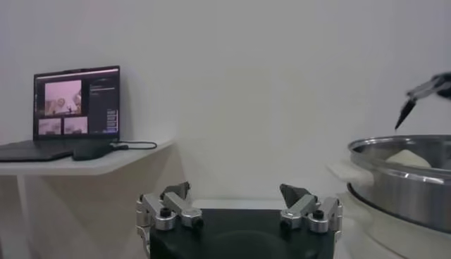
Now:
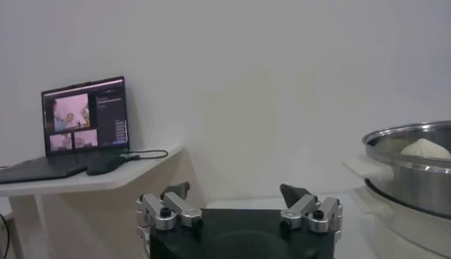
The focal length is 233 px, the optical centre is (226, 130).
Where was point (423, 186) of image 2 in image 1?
[400, 192]
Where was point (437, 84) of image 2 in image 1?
[425, 100]
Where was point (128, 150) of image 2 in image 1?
[118, 140]
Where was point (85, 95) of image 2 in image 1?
[79, 81]
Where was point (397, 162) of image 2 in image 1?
[379, 169]
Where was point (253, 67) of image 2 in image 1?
[249, 67]
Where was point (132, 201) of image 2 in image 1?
[118, 192]
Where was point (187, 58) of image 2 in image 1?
[185, 53]
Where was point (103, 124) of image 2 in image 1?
[94, 112]
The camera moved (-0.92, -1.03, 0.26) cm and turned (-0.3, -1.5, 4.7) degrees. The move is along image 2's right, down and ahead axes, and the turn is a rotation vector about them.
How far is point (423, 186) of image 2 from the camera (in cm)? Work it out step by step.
Same point in image 1: (400, 192)
Lens distortion: small
Corrected for the turn = (400, 192) rotated by (0.3, 1.5, -4.7) degrees = (414, 177)
Disparity in x = 414 - 423 = -9 px, too small to triangulate
Depth by eye ~ 29.5 cm
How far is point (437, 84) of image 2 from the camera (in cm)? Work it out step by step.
Same point in image 1: (425, 100)
Lens distortion: small
Corrected for the turn = (425, 100) rotated by (0.3, 1.5, -4.7) degrees = (433, 81)
Disparity in x = 433 - 437 = -4 px, too small to triangulate
Depth by eye ~ 61.2 cm
